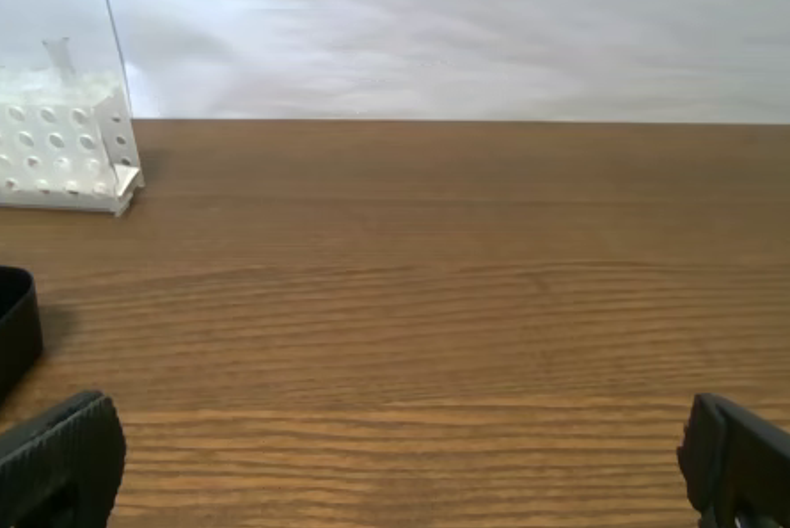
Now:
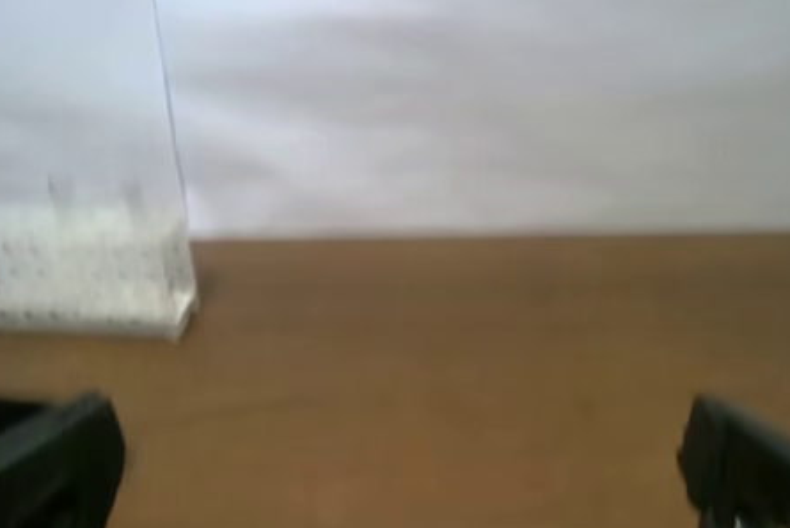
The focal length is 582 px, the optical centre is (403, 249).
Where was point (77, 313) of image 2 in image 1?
[9, 184]
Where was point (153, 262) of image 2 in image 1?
[90, 129]
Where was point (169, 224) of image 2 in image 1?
[106, 90]
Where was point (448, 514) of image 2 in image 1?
[398, 372]
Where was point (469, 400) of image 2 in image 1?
[423, 272]
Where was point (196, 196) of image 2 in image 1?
[137, 72]
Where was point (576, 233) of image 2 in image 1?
[536, 122]
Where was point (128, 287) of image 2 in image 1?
[64, 155]
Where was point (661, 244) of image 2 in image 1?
[620, 134]
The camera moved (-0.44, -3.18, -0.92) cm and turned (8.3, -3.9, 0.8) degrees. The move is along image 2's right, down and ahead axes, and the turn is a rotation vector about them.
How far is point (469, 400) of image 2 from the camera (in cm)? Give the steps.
Same point in image 1: (423, 272)
Lens distortion: small
With the camera's turn undone = (423, 272) rotated by (-8.3, 3.9, -0.8) degrees = (464, 357)
Disparity in y = 357 - 400 = -43 px
Pixels from centre = 357 - 249 = 108 px
Depth = (focal length × move down - pixels from centre × move ahead) / disparity = (582 × (-3.18) - 108 × (-0.92)) / (-43) = (-1850.76 - (-99.36)) / (-43) = -1751.4 / (-43) = 40.7 cm
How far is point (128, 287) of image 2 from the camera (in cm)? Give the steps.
Same point in image 1: (64, 155)
Lens distortion: small
With the camera's turn undone = (64, 155) rotated by (-8.3, 3.9, -0.8) degrees = (118, 246)
Disparity in y = 246 - 287 = -41 px
Pixels from centre = 246 - 249 = -3 px
Depth = (focal length × move down - pixels from centre × move ahead) / disparity = (582 × (-3.18) - (-3) × (-0.92)) / (-41) = (-1850.76 - 2.76) / (-41) = -1853.52 / (-41) = 45.2 cm
